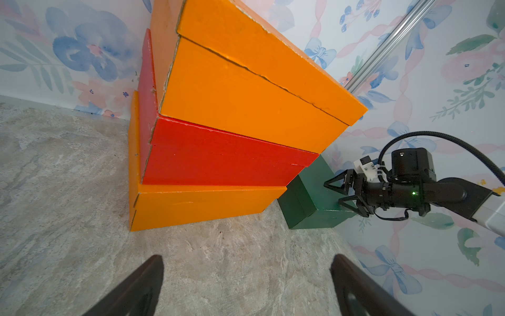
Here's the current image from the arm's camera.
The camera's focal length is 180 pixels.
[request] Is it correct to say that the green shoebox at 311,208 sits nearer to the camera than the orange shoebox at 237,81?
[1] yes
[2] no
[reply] [2]
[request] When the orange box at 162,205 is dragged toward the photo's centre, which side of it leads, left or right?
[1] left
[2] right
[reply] [2]
